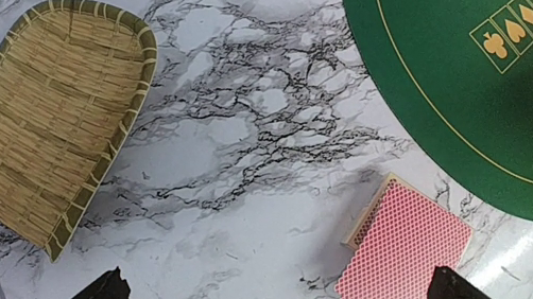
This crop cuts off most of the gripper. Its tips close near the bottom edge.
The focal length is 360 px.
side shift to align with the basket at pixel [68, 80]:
left 19 cm
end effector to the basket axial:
21 cm
